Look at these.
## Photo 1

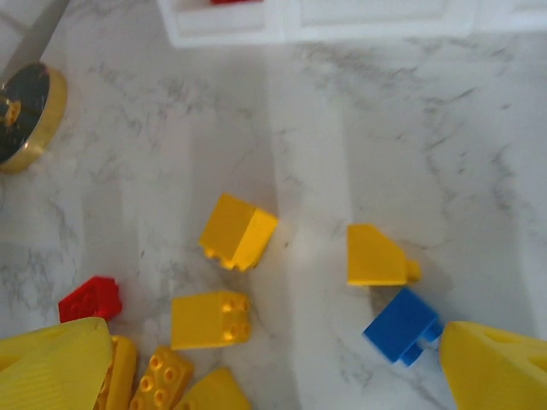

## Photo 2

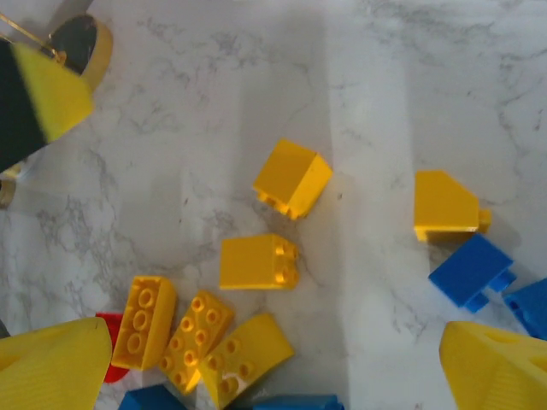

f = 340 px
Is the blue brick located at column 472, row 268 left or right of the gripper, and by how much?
right 0.090 m
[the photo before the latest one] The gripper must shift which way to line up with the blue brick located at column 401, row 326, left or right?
right
